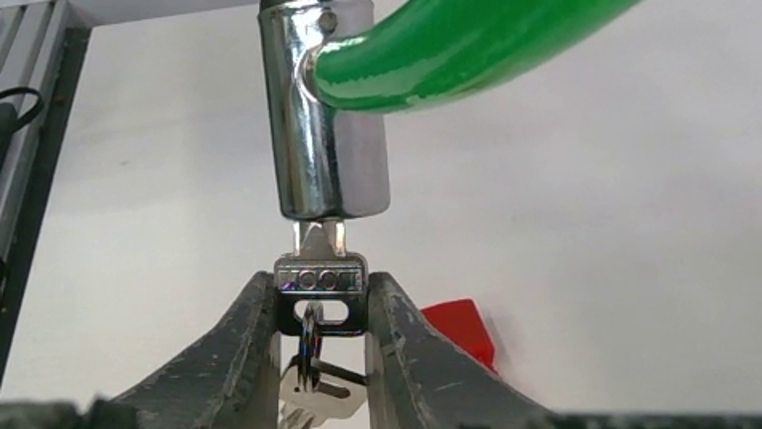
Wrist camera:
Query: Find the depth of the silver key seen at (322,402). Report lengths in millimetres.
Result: 132 mm.
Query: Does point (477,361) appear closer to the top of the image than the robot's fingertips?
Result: No.
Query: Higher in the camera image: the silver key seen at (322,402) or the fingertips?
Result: The fingertips.
